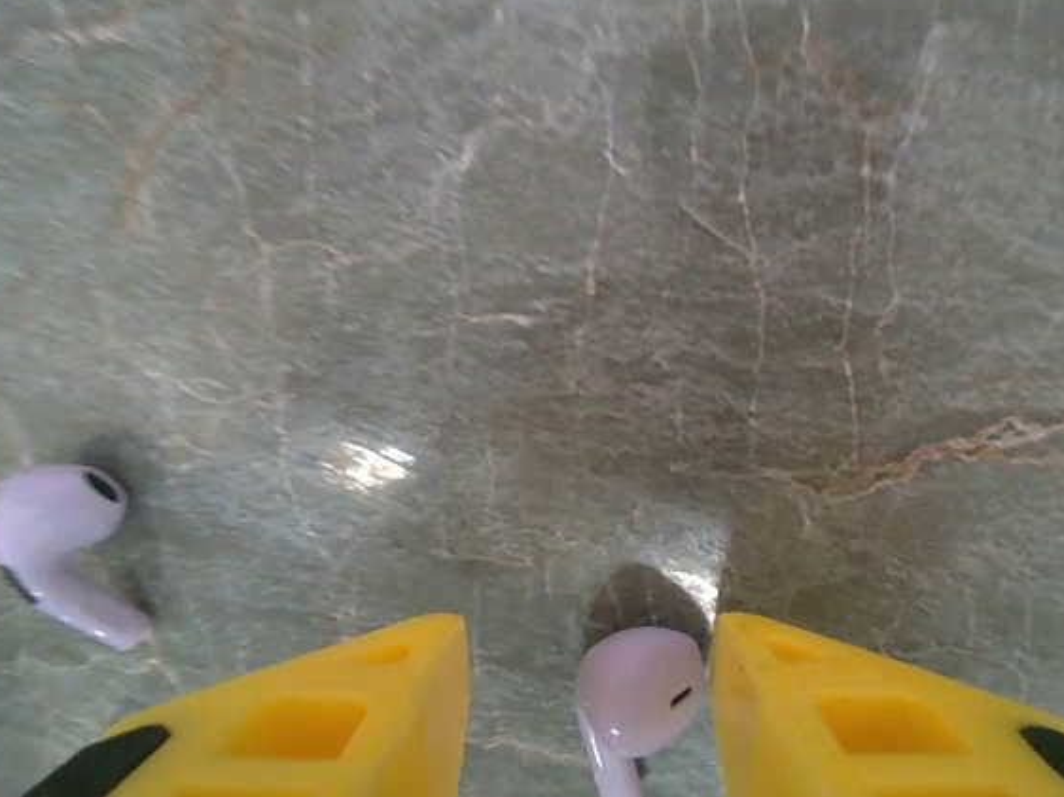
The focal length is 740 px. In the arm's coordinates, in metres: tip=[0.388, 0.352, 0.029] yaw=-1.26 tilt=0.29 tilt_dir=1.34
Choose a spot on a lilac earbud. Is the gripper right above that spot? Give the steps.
Lilac earbud: at (55, 510)
Spot straight below the gripper: (599, 621)
Gap right in the picture ≈ -0.076 m
Gap up in the picture ≈ 0.011 m
Picture right, in the arm's axes = (cos(yaw), sin(yaw)) = (cos(-1.26), sin(-1.26)) = (0.306, -0.952)
Picture up, in the arm's axes = (-sin(yaw), cos(yaw)) = (0.952, 0.306)
Move = gap right × picture right + gap up × picture up = -0.076 × (0.306, -0.952) + 0.011 × (0.952, 0.306) = (-0.013, 0.076) m
Target = tip + move = (0.388, 0.352) + (-0.013, 0.076) = (0.375, 0.428) m
Distance to move = √((-0.013)² + 0.076²) = 0.077 m
Lined up (within 0.02 m)? 0.077 ≥ 0.02, so no
